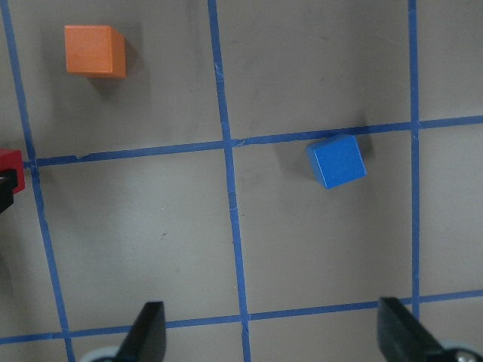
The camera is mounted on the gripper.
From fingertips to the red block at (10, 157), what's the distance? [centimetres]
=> 37.1
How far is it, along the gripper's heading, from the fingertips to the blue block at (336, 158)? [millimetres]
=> 243
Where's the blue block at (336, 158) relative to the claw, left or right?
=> right
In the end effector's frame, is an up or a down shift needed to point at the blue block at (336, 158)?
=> up
